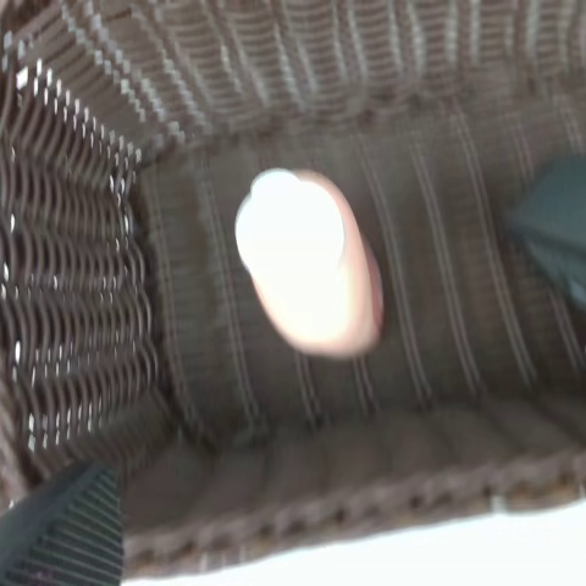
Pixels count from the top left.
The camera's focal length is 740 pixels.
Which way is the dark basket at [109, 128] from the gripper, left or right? left
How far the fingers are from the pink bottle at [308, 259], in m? 0.073
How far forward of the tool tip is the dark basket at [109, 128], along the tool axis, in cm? 18.6
